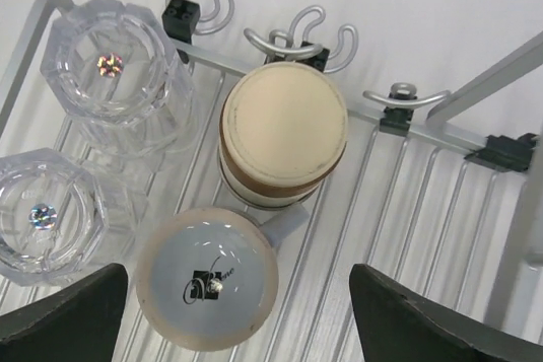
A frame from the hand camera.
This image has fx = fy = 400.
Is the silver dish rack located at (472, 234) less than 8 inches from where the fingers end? No
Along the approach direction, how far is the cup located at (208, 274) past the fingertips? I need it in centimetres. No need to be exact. 2
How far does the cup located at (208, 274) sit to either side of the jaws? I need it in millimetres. 15 left
